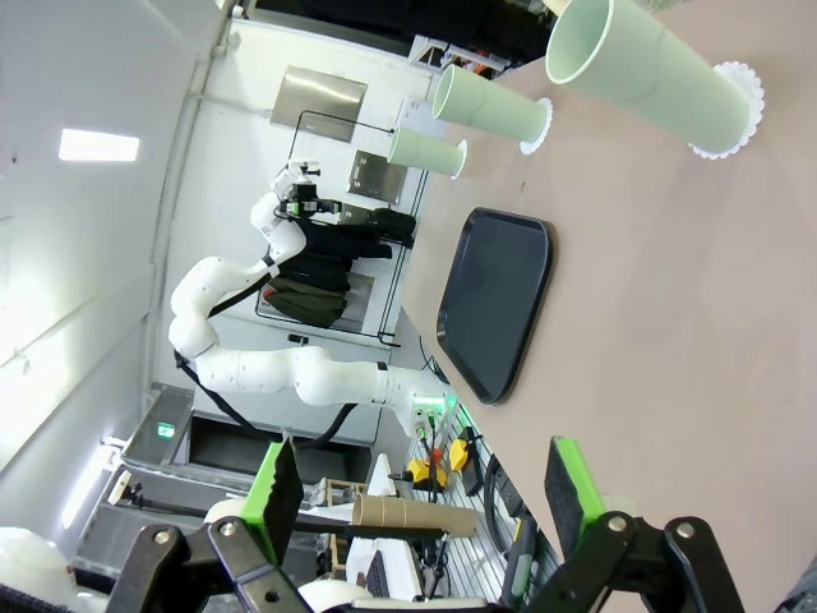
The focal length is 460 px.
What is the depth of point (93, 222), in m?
2.63
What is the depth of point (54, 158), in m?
1.97
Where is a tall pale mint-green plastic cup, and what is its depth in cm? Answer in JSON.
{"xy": [610, 51], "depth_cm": 24.1}
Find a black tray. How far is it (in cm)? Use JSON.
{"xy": [501, 268], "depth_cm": 69.1}
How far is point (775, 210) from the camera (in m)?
0.25
